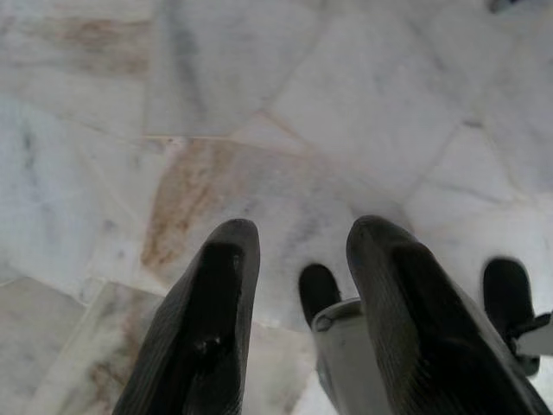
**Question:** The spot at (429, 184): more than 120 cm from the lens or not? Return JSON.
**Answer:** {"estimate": false}

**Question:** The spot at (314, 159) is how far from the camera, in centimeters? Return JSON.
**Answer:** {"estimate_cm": 66.5}

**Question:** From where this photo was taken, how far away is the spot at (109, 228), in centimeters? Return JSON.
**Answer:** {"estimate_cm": 68.3}

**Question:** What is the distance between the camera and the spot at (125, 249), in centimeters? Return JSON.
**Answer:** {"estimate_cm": 67.7}

